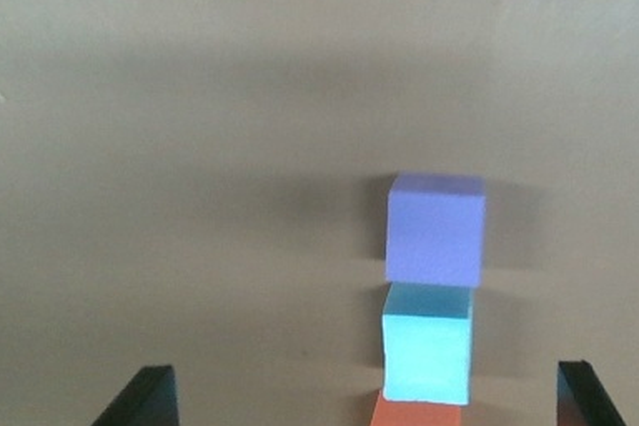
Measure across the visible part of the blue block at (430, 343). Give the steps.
Real span ≈ 5.6 cm
Edges: (385, 341), (470, 346)
Span in pixels = √((470 - 385)² + (346 - 341)²) = 85 px
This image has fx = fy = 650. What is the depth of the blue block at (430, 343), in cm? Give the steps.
Depth = focal length × real span / span in pixels = 650 × 5.6 / 85 = 42.8 cm
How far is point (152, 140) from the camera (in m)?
0.484
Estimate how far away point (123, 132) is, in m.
0.486
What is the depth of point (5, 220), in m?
0.510
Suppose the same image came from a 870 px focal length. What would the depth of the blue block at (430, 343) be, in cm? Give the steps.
Depth = focal length × real span / span in pixels = 870 × 5.6 / 85 = 57.3 cm
